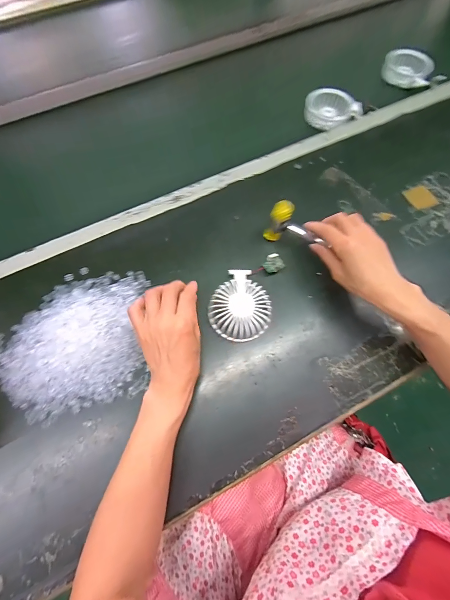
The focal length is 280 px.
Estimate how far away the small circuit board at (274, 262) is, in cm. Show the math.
Endpoints: (263, 269), (281, 258)
Actual size ≈ 3.3 cm
Size in pixels = √((281 - 263)² + (269 - 258)²) = 21 px
Distance = focal length × actual size / size in pixels = 280 × 3.3 / 21 = 44.0 cm
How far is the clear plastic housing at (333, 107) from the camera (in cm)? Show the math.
Endpoints: (303, 111), (363, 110)
Actual size ≈ 12.4 cm
Size in pixels = √((363 - 303)² + (111 - 110)²) = 60 px
Distance = focal length × actual size / size in pixels = 280 × 12.4 / 60 = 57.9 cm
